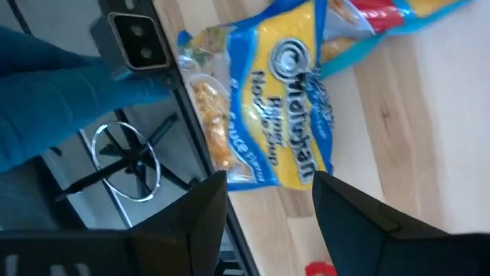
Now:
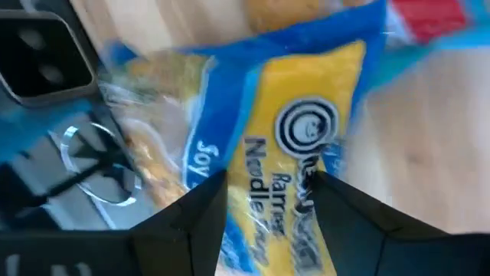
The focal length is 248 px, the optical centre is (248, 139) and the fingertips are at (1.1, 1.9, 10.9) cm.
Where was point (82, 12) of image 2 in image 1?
[162, 15]
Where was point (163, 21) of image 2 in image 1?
[216, 12]
